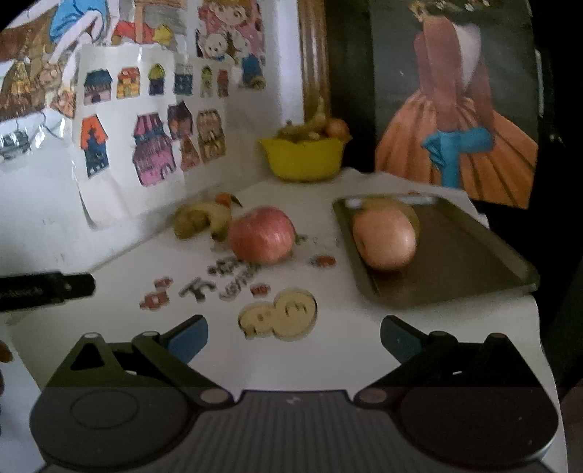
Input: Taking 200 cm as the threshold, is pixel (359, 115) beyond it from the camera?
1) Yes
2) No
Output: 2
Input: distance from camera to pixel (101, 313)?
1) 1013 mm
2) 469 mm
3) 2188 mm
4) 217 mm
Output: 4
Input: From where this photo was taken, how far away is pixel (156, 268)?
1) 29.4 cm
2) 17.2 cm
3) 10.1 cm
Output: 1
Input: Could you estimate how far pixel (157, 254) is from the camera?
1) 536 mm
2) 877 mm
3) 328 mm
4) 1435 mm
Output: 3
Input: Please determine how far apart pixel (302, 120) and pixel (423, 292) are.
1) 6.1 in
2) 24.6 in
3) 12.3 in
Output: 2
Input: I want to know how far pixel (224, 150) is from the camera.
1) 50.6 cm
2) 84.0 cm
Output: 1
